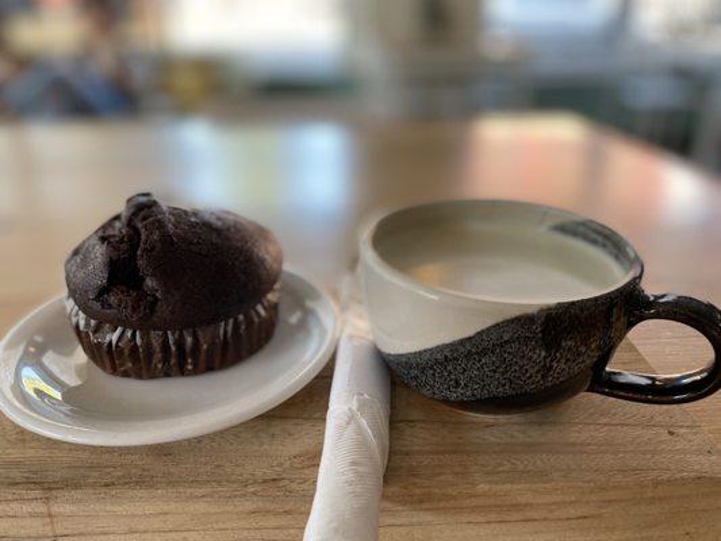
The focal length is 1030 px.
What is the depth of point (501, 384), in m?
0.341
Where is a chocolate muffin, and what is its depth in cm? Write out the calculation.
Pixel: (173, 291)
Endpoints: (68, 299), (279, 277)
Span in the image = sqrt((279 - 68)^2 + (299 - 277)^2) = 212 px
Real span: about 7.9 cm
Depth = focal length * real span / span in the image = 1030 * 7.9 / 212 = 38.4 cm
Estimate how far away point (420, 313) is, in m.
0.341
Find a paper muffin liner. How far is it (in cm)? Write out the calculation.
Pixel: (176, 344)
Endpoints: (84, 349), (273, 330)
Span in the image = sqrt((273 - 84)^2 + (349 - 330)^2) = 190 px
Real span: about 7.2 cm
Depth = focal length * real span / span in the image = 1030 * 7.2 / 190 = 39.0 cm
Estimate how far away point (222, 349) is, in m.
0.390
